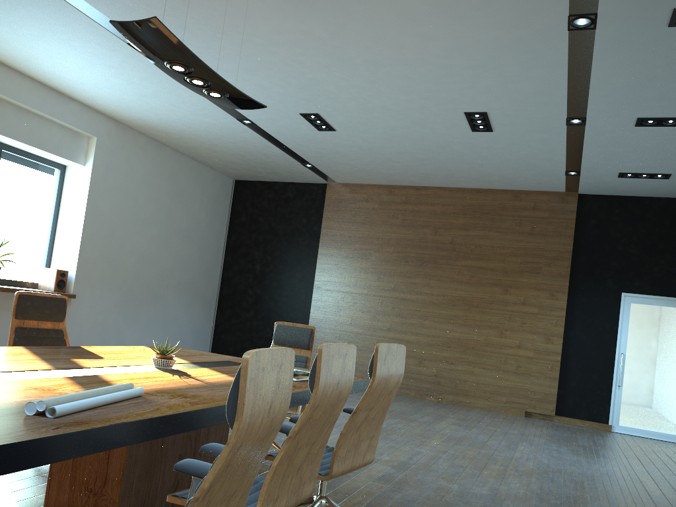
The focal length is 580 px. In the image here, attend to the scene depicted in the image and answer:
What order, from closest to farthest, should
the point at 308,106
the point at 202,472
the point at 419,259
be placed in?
the point at 202,472 → the point at 308,106 → the point at 419,259

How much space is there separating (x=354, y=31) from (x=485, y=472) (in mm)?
4099

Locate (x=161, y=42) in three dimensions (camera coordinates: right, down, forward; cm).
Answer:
(-94, -127, 312)

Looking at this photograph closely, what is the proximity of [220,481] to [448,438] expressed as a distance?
5637 mm

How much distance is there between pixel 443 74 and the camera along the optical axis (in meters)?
5.74

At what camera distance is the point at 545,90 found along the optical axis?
580 cm

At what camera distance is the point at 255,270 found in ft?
38.0

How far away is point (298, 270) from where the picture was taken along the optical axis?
11231 millimetres

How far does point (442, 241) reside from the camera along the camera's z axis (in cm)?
1019

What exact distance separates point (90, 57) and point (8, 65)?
136 centimetres

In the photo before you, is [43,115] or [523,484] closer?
[523,484]

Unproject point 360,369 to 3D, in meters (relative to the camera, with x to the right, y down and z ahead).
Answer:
(0.40, 1.59, 10.49)

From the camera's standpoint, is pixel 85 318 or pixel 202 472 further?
pixel 85 318

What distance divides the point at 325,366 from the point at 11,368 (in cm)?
155

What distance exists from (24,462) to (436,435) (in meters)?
5.76

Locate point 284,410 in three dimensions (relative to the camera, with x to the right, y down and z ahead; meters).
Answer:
(-0.16, 0.40, 1.78)

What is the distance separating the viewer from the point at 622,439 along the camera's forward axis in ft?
27.5

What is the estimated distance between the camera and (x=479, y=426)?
792 cm

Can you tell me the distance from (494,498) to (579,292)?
5.78 metres

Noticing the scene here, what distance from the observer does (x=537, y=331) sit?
9.49 metres

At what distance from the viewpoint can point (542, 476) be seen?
17.9 feet

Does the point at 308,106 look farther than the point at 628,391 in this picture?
No

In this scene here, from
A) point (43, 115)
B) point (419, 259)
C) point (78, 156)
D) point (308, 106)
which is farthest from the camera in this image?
point (419, 259)
